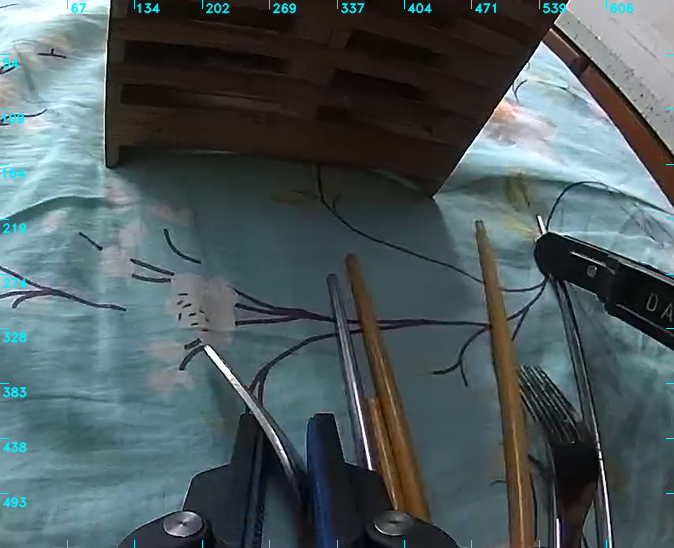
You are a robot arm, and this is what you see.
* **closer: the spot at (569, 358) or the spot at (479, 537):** spot at (479, 537)
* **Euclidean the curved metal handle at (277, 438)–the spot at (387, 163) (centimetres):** 14
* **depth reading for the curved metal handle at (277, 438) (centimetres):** 14
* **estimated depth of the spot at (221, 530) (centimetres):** 8
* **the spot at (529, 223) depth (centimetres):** 27
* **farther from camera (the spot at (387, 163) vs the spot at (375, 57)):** spot at (387, 163)
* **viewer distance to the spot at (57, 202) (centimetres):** 16
